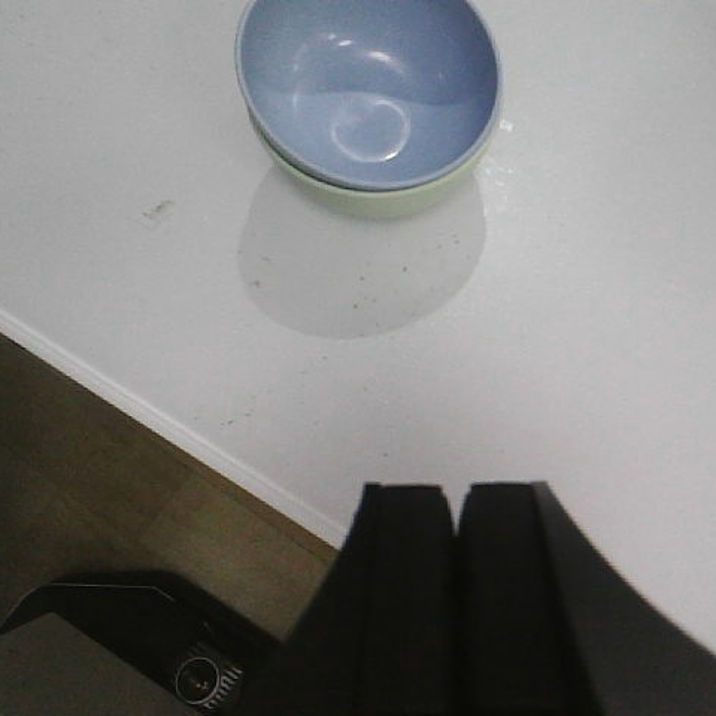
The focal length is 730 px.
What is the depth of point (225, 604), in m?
1.038
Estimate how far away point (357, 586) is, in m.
0.090
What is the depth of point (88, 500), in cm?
108.7
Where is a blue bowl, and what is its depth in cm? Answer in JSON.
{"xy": [373, 96], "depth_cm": 43.0}
